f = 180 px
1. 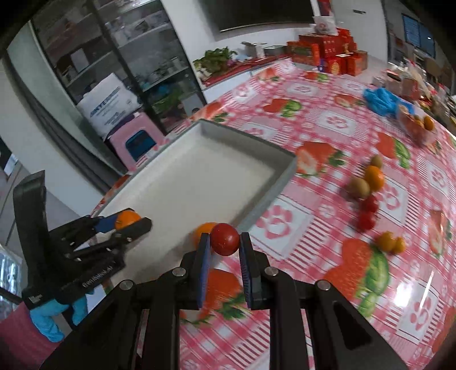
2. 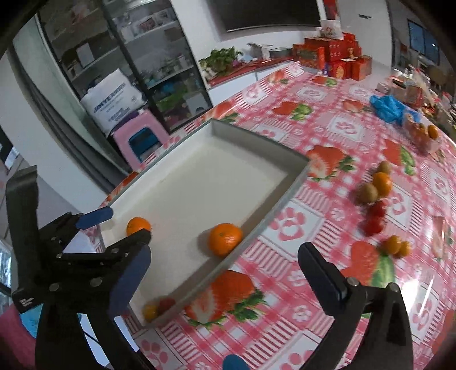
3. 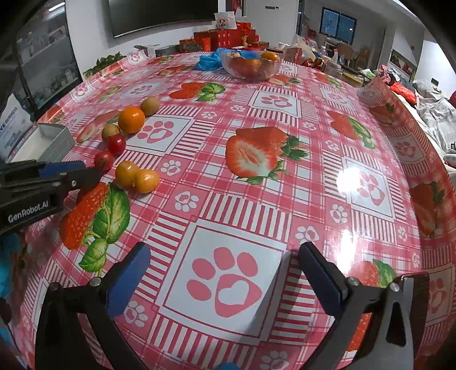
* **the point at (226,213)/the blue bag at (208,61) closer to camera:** The point at (226,213)
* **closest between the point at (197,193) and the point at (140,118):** The point at (197,193)
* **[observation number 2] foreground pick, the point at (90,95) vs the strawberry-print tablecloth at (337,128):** The strawberry-print tablecloth at (337,128)
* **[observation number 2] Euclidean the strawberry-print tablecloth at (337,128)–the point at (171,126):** 1423 millimetres
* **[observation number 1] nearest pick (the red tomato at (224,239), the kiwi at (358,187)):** The red tomato
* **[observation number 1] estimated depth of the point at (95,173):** 912 millimetres
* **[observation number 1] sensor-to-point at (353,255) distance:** 147 millimetres
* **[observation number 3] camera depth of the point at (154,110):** 206 millimetres
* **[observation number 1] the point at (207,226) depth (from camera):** 188 millimetres
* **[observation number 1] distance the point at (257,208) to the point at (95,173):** 1146 millimetres
